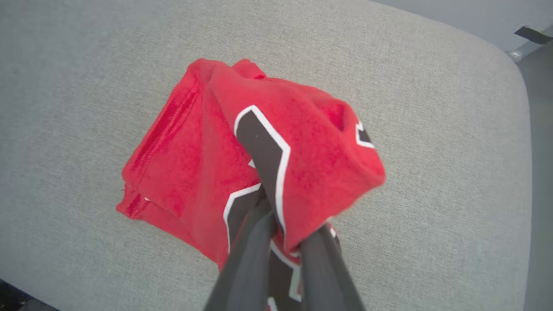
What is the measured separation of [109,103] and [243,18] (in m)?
0.19

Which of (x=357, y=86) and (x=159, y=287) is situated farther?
(x=357, y=86)

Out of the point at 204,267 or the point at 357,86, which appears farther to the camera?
the point at 357,86

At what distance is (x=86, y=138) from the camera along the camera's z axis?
23.0 cm

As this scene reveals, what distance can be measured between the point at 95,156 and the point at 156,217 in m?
0.10

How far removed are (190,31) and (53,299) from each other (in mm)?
342

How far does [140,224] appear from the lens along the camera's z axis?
215mm

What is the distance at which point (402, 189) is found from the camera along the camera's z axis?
22.4 cm

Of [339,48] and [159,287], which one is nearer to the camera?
[159,287]

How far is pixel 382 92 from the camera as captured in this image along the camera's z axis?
9.92 inches

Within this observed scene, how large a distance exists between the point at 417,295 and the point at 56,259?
0.37m

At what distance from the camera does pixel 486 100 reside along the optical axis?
0.26 m

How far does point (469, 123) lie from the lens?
0.820 feet

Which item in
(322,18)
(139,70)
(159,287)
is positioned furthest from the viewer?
(322,18)

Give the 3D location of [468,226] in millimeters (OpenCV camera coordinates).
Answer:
(205, 77, 218)

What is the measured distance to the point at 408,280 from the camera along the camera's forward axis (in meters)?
0.20

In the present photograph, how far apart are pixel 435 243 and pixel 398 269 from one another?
0.05 metres

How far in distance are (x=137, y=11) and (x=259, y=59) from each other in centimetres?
17.8

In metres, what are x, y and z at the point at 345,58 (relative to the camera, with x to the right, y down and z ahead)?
(0.087, -0.119, 0.263)

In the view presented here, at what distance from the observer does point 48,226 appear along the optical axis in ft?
0.71

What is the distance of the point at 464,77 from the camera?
26.9cm

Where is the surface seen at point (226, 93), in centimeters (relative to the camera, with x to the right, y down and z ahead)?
(-2.6, -3.2, 11.1)

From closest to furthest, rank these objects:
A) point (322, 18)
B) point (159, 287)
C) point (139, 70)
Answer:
1. point (159, 287)
2. point (139, 70)
3. point (322, 18)
